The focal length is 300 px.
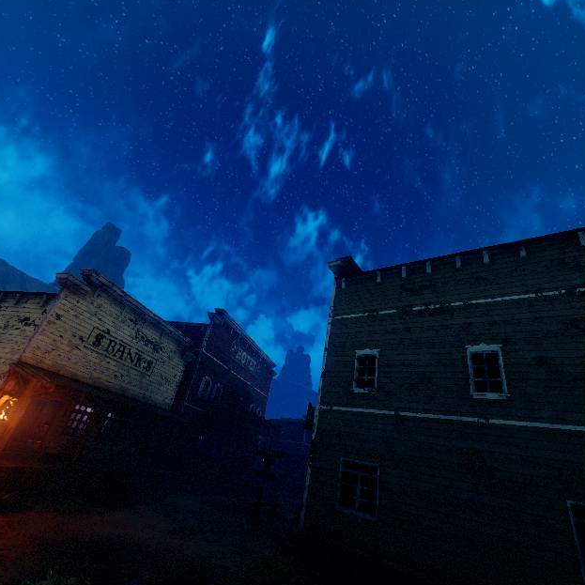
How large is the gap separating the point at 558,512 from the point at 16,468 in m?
16.0

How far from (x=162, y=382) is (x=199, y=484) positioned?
274 inches

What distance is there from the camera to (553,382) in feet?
28.0

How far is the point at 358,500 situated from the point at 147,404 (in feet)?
43.3

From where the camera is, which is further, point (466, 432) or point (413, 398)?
point (413, 398)

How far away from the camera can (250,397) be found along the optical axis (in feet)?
104

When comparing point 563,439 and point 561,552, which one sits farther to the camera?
point 563,439

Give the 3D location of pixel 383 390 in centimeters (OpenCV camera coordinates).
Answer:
(334, 360, 1111)

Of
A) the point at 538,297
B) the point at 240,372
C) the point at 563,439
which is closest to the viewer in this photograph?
the point at 563,439

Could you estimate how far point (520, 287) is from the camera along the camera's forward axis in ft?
33.5

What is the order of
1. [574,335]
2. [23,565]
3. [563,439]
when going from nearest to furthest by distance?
1. [23,565]
2. [563,439]
3. [574,335]

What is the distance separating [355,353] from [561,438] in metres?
6.50

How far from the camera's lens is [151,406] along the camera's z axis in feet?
57.7

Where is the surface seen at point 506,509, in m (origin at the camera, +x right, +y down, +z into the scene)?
(5.50, 5.58, 7.81)

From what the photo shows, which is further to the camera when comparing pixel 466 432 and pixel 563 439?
pixel 466 432

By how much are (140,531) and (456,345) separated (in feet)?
40.2

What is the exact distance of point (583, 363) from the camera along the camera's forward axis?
329 inches

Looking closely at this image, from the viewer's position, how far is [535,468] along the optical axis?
7873 mm

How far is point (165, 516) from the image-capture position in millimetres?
12229

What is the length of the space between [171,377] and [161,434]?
4.27 meters

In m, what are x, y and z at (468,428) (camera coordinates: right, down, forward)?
(5.27, 4.09, 9.10)

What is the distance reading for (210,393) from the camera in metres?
24.7

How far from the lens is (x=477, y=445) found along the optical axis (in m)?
8.78
